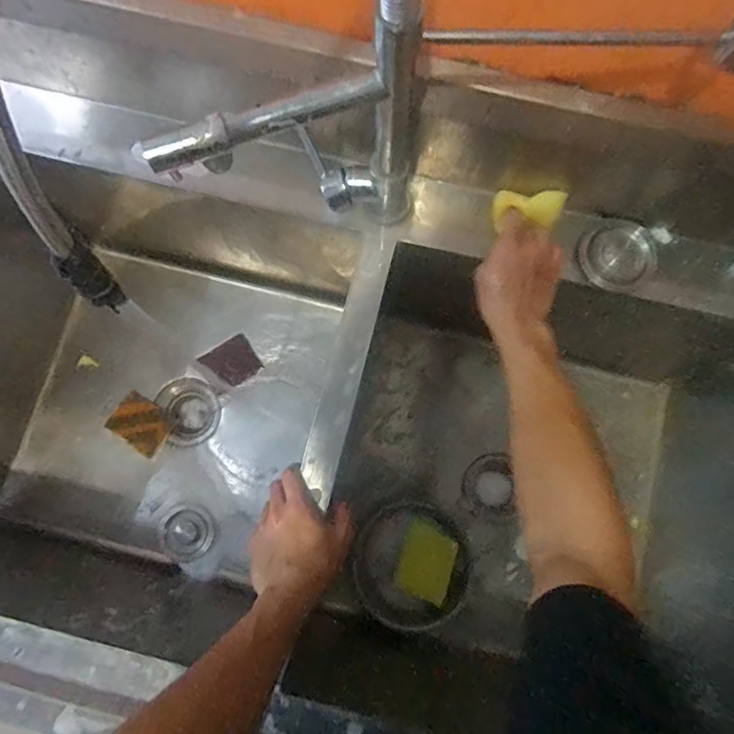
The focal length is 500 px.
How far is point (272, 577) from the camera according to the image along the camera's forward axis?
0.487 m

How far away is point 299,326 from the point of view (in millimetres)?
875

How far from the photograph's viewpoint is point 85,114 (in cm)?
60.1

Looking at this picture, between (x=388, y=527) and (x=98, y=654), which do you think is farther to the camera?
(x=388, y=527)

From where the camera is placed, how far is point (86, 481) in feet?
2.654

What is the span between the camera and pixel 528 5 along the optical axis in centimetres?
40.1

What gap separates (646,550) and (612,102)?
0.661m

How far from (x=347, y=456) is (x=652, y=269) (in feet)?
1.707

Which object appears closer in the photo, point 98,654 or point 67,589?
point 98,654

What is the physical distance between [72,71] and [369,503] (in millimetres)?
705

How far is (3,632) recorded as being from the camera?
506 mm

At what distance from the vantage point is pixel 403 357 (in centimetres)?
87.9

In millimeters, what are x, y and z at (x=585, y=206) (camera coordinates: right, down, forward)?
(249, -182, 570)

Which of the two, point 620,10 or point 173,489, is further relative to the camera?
point 173,489

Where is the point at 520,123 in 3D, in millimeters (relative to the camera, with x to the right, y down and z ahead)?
(150, -237, 488)

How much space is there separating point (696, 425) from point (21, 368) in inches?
41.24

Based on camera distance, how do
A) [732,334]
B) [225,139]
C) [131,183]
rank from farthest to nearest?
[131,183]
[732,334]
[225,139]

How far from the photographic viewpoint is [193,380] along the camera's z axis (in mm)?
865

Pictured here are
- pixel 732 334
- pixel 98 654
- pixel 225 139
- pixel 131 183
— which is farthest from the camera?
pixel 131 183

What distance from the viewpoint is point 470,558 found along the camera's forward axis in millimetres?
759

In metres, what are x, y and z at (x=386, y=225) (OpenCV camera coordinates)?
(0.024, -0.168, 0.597)

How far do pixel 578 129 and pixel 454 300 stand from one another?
42.0 centimetres

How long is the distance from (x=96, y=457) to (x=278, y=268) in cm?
43.6
